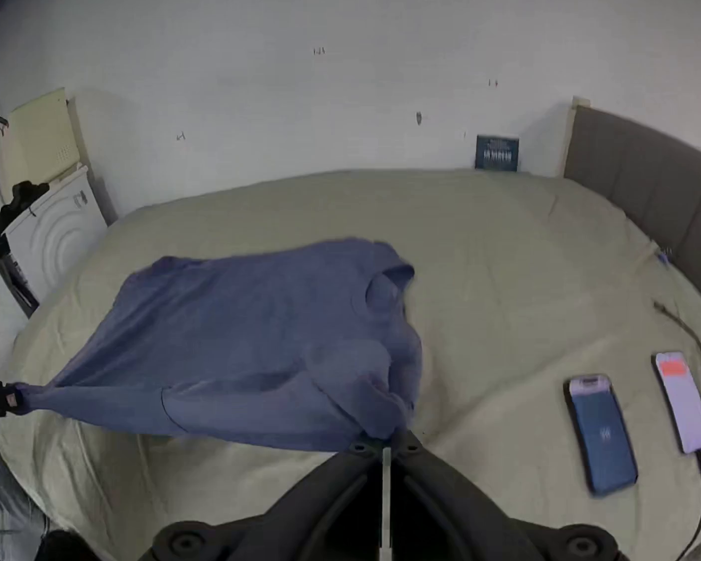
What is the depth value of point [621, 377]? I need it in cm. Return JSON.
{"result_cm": 23.8}
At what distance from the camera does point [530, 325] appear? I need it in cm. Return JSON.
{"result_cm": 33.4}
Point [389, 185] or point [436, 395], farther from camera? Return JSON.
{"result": "point [389, 185]"}
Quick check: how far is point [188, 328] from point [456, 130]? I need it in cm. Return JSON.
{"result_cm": 104.0}
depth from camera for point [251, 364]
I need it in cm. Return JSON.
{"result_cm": 31.7}
